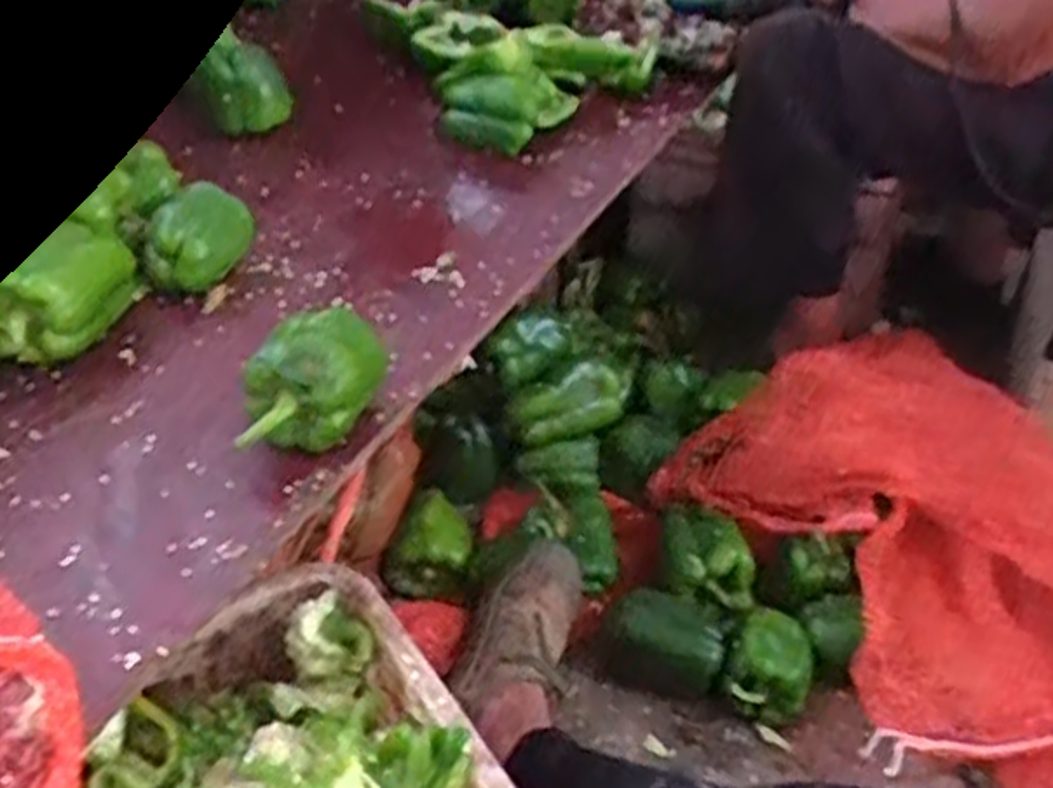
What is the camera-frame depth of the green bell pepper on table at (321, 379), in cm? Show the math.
Edge pixels: (243, 370), (388, 370)
Real span across the line of sight ≈ 9.5 cm
Span in pixels = 388 - 243 = 145 px
Focal length ≈ 1090 px
Distance from the camera = focal length × real span / span in pixels = 1090 × 9.5 / 145 = 71.4 cm
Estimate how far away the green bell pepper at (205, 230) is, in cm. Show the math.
Edge pixels: (143, 235), (255, 235)
Real span across the line of sight ≈ 8.9 cm
Span in pixels = 255 - 143 = 112 px
Distance from the camera = focal length × real span / span in pixels = 1090 × 8.9 / 112 = 86.6 cm
